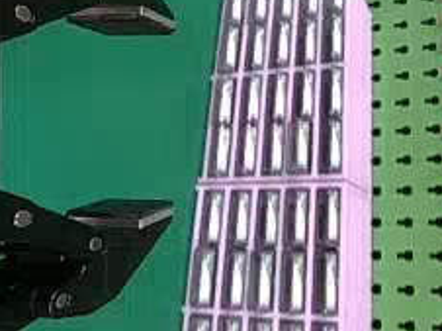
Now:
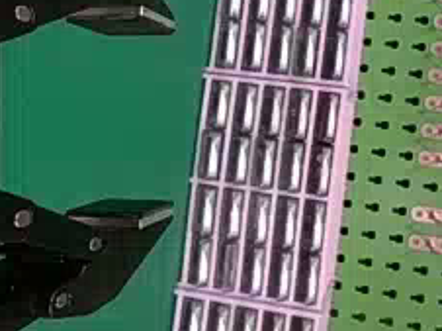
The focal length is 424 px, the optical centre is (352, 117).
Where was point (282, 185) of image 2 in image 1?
[283, 306]
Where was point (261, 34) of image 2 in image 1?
[252, 135]
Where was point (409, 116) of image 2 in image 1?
[435, 209]
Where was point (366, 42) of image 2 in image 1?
[375, 131]
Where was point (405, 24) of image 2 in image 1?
[414, 107]
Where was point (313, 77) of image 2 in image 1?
[310, 173]
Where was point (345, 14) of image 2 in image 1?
[336, 101]
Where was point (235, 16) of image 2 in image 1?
[226, 121]
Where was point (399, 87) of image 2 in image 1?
[419, 176]
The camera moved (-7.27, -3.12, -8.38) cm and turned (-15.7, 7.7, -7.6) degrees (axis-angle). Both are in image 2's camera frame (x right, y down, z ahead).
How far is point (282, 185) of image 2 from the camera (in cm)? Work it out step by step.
In image 1: (283, 306)
Lens distortion: small
Without the rotation = (283, 306) rotated by (15.7, -7.7, 7.6) degrees = (214, 169)
Disparity in x = 214 - 282 = -68 px
Pixels from centre = 214 - 352 = -138 px
Depth = (focal length × move right - pixels from centre × move ahead) / disparity = (424 × (-7.27) - (-138) × (-8.38)) / (-68) = (-3082.48 - 1156.44) / (-68) = -4238.92 / (-68) = 62.3 cm
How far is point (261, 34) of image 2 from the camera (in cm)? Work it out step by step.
In image 1: (252, 135)
Lens distortion: small
Without the rotation = (252, 135) rotated by (15.7, -7.7, 7.6) degrees = (191, -3)
Disparity in x = 191 - 261 = -70 px
Pixels from centre = 191 - 352 = -161 px
Depth = (focal length × move right - pixels from centre × move ahead) / disparity = (424 × (-7.27) - (-161) × (-8.38)) / (-70) = (-3082.48 - 1349.18) / (-70) = -4431.66 / (-70) = 63.3 cm
